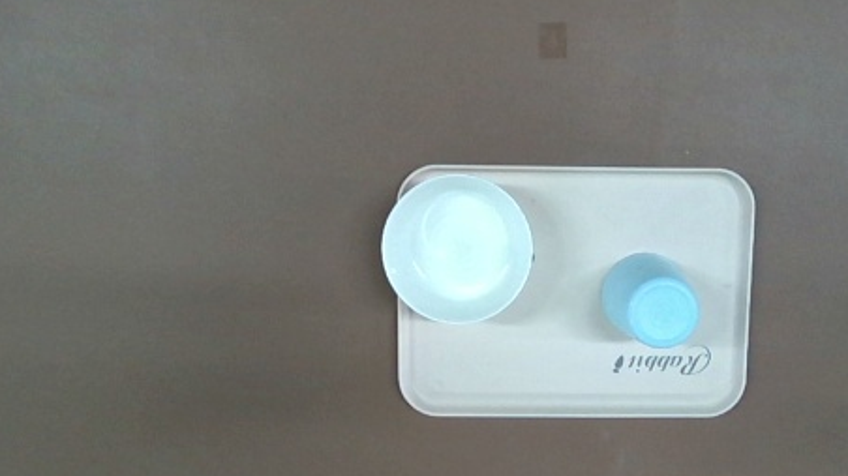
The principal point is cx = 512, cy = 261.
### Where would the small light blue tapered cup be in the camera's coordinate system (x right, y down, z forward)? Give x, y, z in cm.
(10.6, 3.0, 55.1)

